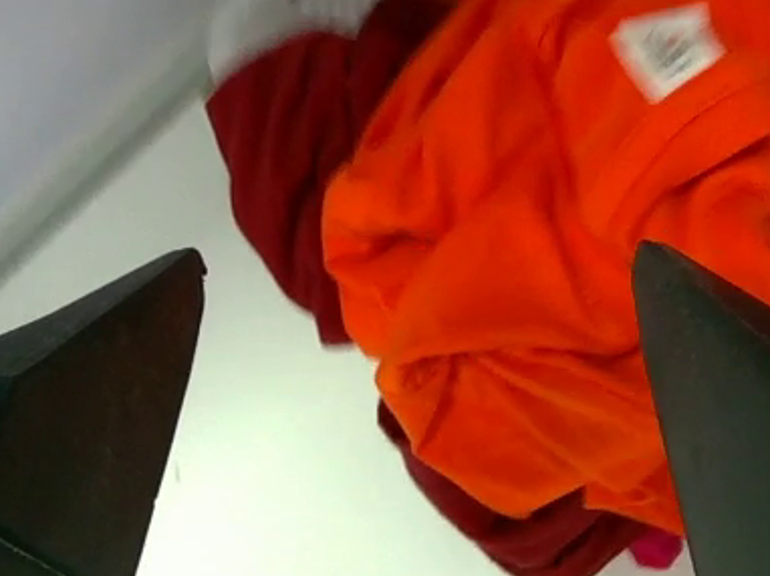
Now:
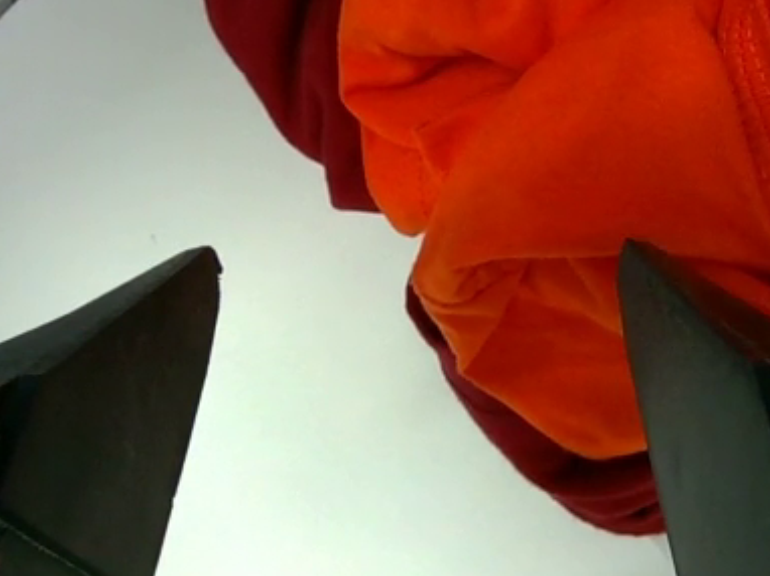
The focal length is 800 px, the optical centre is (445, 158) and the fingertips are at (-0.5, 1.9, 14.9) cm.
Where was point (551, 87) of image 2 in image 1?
[454, 250]
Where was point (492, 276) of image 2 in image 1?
[427, 375]
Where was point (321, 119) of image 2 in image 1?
[311, 283]
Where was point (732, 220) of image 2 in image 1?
[566, 323]
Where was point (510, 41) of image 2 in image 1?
[427, 223]
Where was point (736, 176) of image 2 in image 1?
[565, 296]
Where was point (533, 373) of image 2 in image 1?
[463, 451]
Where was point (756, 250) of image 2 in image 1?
[582, 341]
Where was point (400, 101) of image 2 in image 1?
[363, 269]
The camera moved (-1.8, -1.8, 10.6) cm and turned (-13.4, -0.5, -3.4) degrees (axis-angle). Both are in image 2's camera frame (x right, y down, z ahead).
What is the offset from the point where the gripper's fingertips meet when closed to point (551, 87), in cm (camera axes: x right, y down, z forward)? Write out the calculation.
Same point in image 1: (454, 250)
Lens distortion: small
With the camera's turn undone = (454, 250) rotated by (13.4, 0.5, 3.4) degrees = (461, 63)
Parallax in x = 461 - 551 = -90 px
Pixels from centre = 461 - 445 = 16 px
Depth = (focal length * move right - pixels from centre * move ahead) / parallax = (800 * (-1.8) - 16 * 10.6) / (-90) = (-1440 - 169.6) / (-90) = -1609.6 / (-90) = 17.9 cm
Right of the camera = (x - centre x) * depth / focal length = (551 - 445) * 17.9 / 800 = 2.4 cm
Down from the camera = (y - centre y) * depth / focal length = (87 - 158) * 17.9 / 800 = -1.6 cm
Offset = (right, down, depth) - fingertips = (2.4, -1.6, 17.9) - (-0.5, 1.9, 14.9) = (2.9, -3.5, 3.0) cm
Between the fingers? no
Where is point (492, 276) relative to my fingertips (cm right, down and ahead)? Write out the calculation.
Same point in image 1: (427, 375)
Lens distortion: small
With the camera's turn undone = (427, 375) rotated by (13.4, 0.5, 3.4) degrees = (428, 182)
Parallax in y = 182 - 276 = -94 px
Pixels from centre = 182 - 158 = 24 px
Depth = (focal length * move down - pixels from centre * move ahead) / parallax = (800 * (-1.8) - 24 * 10.6) / (-94) = (-1440 - 254.4) / (-94) = -1694.4 / (-94) = 18.0 cm
Right of the camera = (x - centre x) * depth / focal length = (492 - 445) * 18.0 / 800 = 1.1 cm
Down from the camera = (y - centre y) * depth / focal length = (276 - 158) * 18.0 / 800 = 2.7 cm
Offset = (right, down, depth) - fingertips = (1.1, 2.7, 18.0) - (-0.5, 1.9, 14.9) = (1.6, 0.8, 3.1) cm
Between the fingers? no
